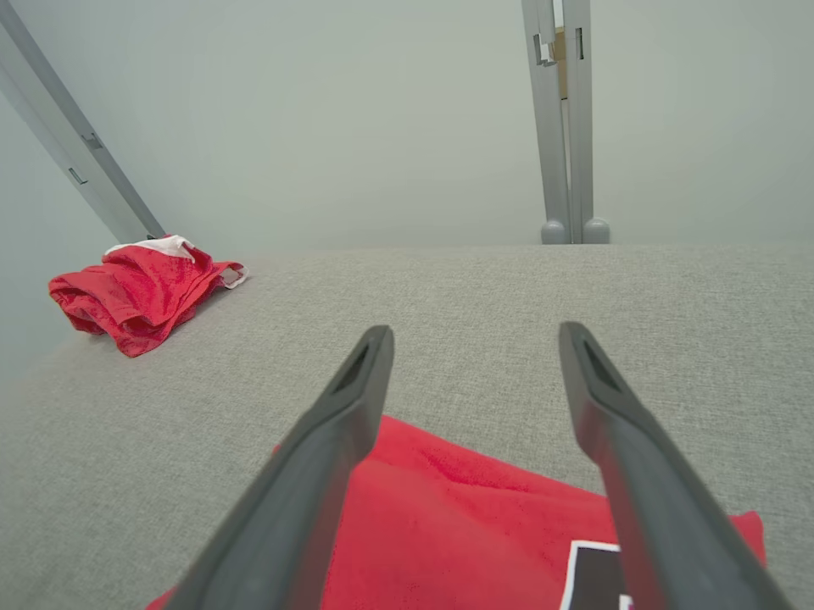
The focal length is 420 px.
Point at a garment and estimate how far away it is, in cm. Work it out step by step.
Location: (134, 295)
Edges: (75, 328), (211, 257)
Size in the image = √((211 − 75)² + (328 − 257)²) = 153 px
Physical size ≈ 15.8 cm
Depth = focal length × physical size / size in the image = 420 × 15.8 / 153 = 43.4 cm
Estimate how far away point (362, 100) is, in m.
0.652
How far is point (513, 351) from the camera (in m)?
0.280
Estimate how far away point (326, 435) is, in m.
0.074
